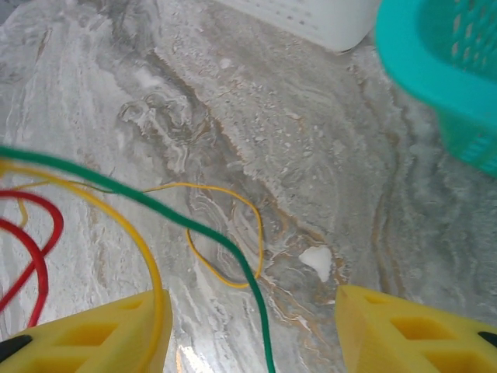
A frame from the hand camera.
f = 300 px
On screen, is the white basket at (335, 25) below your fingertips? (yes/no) No.
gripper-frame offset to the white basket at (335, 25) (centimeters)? Right 5.0 centimeters, then up 8.2 centimeters, then forward 13.2 centimeters.
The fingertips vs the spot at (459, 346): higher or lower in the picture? Higher.
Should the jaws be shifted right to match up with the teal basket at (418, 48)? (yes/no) Yes.
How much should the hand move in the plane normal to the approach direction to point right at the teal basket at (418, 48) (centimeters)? Right 5.2 centimeters, then up 7.1 centimeters.
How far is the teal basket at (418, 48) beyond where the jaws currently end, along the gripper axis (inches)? Approximately 1.3 inches.
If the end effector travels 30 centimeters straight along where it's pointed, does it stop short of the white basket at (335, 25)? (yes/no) No.
